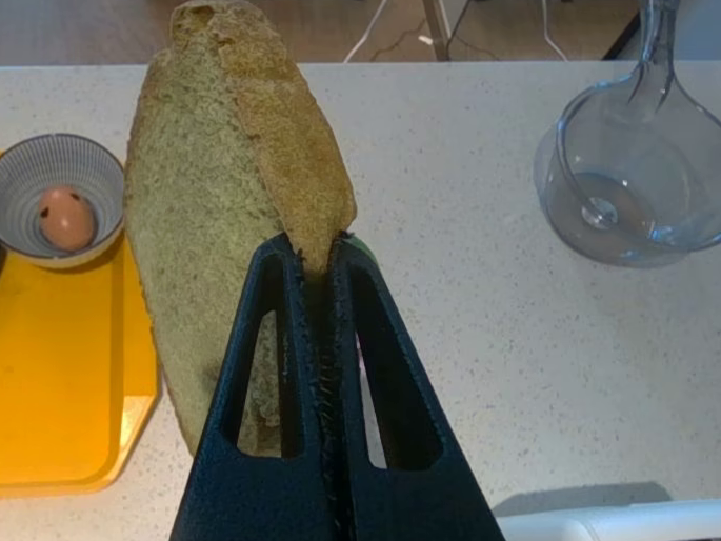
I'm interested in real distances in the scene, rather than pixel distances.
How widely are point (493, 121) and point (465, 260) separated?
0.17 meters

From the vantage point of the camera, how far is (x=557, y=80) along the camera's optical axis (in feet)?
2.53

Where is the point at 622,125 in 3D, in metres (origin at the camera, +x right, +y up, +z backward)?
(0.240, 0.135, -0.687)

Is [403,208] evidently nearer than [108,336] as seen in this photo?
No

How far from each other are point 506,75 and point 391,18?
1359mm

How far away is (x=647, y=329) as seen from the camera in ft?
2.18

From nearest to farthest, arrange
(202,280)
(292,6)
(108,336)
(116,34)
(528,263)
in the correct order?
1. (202,280)
2. (108,336)
3. (528,263)
4. (116,34)
5. (292,6)

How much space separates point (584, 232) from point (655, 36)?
0.635ft

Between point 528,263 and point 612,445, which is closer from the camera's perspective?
point 612,445

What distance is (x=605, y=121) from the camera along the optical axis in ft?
2.23

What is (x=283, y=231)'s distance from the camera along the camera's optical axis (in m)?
0.12

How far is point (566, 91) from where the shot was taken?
2.527ft

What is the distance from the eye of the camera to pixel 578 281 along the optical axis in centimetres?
66.8

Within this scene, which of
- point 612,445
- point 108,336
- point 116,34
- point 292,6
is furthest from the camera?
point 292,6

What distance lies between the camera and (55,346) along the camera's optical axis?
51.8 centimetres

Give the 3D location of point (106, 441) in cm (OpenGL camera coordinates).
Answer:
(-19.6, -13.3, -49.8)

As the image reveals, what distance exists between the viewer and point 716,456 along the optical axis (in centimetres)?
62.5

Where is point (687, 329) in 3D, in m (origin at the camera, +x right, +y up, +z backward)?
(0.294, -0.055, -0.673)

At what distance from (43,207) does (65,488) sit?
0.730 feet

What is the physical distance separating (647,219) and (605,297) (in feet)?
0.31

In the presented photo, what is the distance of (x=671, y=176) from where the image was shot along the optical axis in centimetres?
69.8

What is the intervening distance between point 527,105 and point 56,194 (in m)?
0.49
